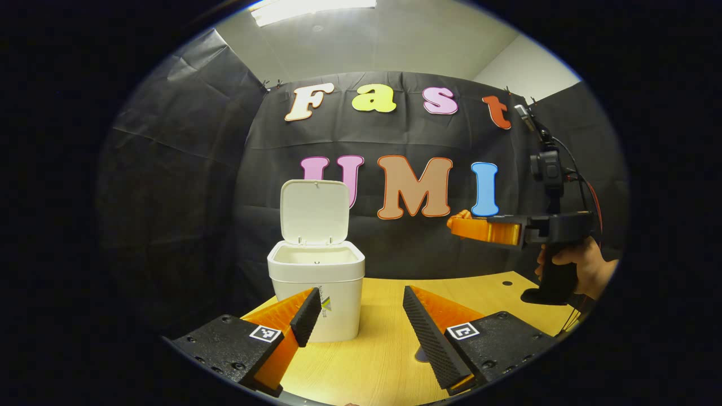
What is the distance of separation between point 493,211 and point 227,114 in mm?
1416

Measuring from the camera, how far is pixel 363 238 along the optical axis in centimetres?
77.2

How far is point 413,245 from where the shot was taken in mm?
745

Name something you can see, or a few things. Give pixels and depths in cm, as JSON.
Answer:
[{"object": "wooden desktop", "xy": [383, 338], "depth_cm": 34.9}, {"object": "garbage bin", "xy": [340, 307], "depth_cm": 31.1}]

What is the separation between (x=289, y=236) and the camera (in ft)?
1.480

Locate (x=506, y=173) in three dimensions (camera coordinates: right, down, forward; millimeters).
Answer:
(700, -169, 632)

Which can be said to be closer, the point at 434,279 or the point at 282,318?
the point at 282,318

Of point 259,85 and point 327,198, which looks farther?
point 259,85

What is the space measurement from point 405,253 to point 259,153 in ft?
3.131

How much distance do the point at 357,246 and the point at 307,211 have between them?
39.3 cm

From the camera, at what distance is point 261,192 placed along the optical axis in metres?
0.825

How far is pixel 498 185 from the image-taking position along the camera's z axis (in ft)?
2.120

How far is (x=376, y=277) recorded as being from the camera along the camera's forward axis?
0.787m

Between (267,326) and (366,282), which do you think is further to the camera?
(366,282)

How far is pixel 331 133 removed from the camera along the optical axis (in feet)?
2.559

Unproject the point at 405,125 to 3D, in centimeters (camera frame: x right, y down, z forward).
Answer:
(20.9, -42.1, 73.8)

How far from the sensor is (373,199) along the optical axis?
75.0 centimetres

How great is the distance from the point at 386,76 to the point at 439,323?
1.139 metres
